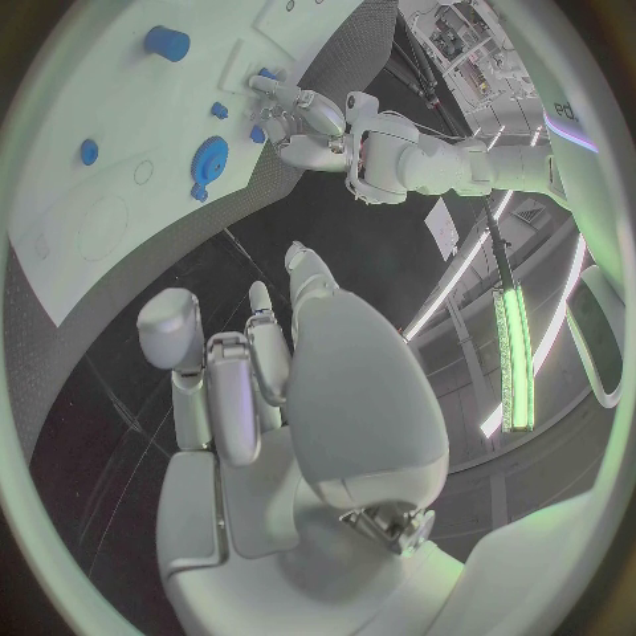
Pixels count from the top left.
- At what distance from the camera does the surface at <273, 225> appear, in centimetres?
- About 96.1 cm
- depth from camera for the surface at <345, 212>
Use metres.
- About 0.949 m
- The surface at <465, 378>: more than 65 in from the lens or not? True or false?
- True
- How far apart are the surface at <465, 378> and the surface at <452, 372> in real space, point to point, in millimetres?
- About 237 mm
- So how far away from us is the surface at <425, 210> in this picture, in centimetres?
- About 94.1 cm
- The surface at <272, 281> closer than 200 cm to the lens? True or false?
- True
